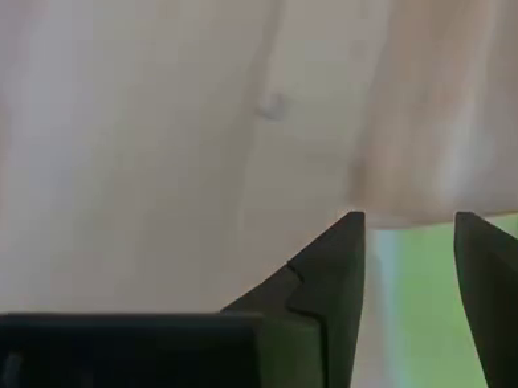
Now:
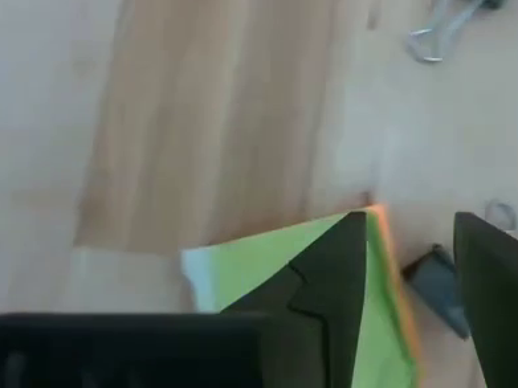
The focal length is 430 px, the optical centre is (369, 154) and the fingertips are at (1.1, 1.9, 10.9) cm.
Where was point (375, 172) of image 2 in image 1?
out of view
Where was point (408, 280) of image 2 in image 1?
out of view
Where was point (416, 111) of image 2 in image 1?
out of view
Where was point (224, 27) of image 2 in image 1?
[476, 22]
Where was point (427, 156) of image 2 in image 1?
out of view
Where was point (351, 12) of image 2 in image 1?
out of view
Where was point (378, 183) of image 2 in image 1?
out of view
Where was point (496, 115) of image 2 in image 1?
out of view
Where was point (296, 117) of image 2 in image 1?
out of view
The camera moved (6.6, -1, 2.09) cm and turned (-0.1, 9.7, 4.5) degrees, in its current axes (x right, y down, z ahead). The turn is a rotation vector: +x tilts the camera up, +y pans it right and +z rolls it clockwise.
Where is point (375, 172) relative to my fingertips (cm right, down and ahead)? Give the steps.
In image 1: out of view, so can't triangulate
Depth by eye: about 17.5 cm
Right of the camera = (x - centre x) * depth / focal length = (375 - 369) * 17.5 / 430 = 0.2 cm
Down from the camera = (y - centre y) * depth / focal length = (172 - 154) * 17.5 / 430 = 0.7 cm
From the fingertips = (right, down, depth) - fingertips = (0.2, 0.7, 17.5) - (1.1, 1.9, 10.9) = (-0.9, -1.2, 6.6) cm
Between the fingers? no
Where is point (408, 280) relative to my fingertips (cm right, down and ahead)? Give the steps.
In image 1: out of view, so can't triangulate
Depth by eye: about 16.9 cm
Right of the camera = (x - centre x) * depth / focal length = (408 - 369) * 16.9 / 430 = 1.5 cm
Down from the camera = (y - centre y) * depth / focal length = (280 - 154) * 16.9 / 430 = 5.0 cm
From the fingertips = (right, down, depth) - fingertips = (1.5, 5.0, 16.9) - (1.1, 1.9, 10.9) = (0.4, 3.1, 6.0) cm
Between the fingers? no
